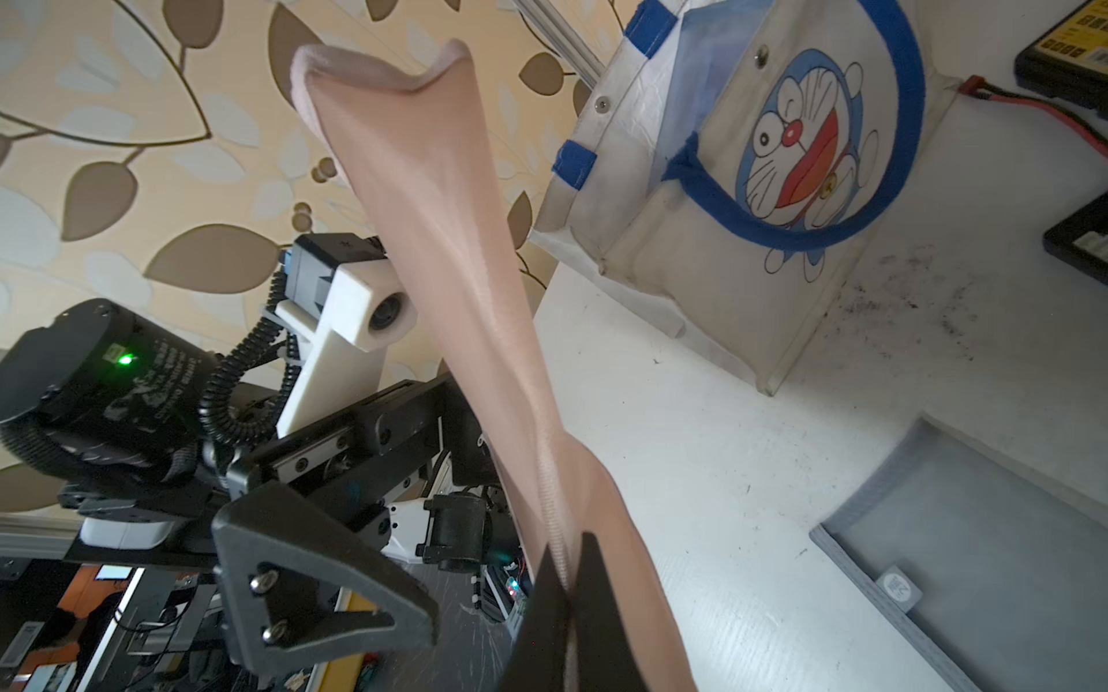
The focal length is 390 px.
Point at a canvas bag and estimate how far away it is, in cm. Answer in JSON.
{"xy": [725, 253], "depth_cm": 29.9}
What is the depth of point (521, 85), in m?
0.752
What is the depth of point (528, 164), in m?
0.794
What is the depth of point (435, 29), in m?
0.655
